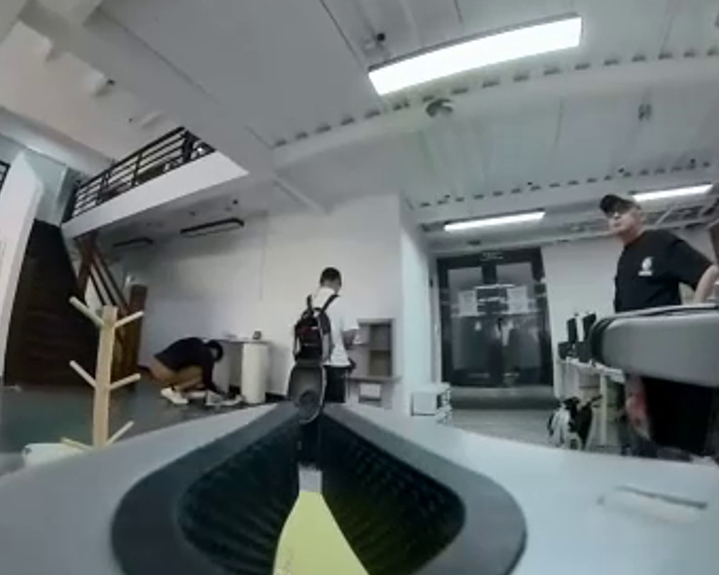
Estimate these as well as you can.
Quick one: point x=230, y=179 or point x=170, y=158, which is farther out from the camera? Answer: point x=170, y=158
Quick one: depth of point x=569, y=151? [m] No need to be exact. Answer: 2.8 metres
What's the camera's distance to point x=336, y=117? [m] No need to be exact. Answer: 2.4 metres
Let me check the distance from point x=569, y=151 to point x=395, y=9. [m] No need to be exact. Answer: 2.4 metres
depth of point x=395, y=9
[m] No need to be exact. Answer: 1.4 metres
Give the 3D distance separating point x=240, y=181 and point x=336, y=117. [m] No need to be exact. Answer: 1.2 metres
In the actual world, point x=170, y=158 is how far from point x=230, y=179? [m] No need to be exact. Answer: 1.9 metres
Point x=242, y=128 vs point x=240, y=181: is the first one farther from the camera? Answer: no
